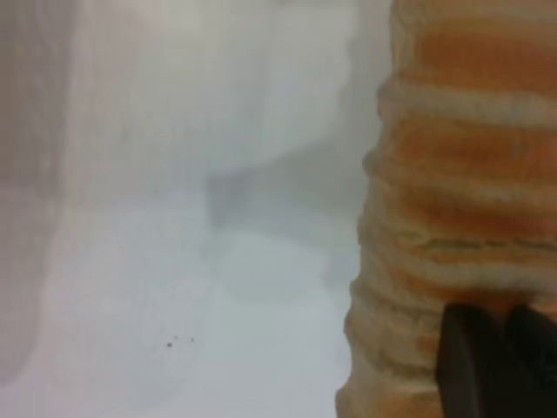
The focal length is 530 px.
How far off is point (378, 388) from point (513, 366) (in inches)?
1.44

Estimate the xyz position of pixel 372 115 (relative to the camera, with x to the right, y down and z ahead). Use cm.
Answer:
(3.6, -3.5, 19.2)

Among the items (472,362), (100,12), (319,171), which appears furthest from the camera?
(319,171)

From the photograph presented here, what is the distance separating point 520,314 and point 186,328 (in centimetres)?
13.9

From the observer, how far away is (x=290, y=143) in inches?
7.63

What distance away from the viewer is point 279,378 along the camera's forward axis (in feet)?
0.77

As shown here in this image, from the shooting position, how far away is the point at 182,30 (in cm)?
17.6

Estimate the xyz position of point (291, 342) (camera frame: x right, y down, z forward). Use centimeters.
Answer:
(0.7, 5.6, 22.7)

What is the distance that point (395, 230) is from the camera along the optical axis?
4.72 inches

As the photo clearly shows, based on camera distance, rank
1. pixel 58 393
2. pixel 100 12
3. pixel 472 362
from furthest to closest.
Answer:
pixel 58 393, pixel 100 12, pixel 472 362

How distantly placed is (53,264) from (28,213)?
0.072 ft

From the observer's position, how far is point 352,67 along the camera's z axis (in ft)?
0.61

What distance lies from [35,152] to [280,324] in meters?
0.12

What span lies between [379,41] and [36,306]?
164 millimetres

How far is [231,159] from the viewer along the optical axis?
0.638 ft

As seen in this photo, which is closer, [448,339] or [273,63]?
[448,339]

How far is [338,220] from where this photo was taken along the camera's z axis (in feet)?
0.68

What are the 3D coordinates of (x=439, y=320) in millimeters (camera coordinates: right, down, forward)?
(36, 23, 117)

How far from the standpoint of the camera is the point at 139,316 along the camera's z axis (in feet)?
0.71

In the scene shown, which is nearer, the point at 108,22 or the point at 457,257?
the point at 457,257

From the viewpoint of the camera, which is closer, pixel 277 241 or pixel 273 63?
pixel 273 63

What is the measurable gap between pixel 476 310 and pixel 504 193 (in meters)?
0.03

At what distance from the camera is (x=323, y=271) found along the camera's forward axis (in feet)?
0.71
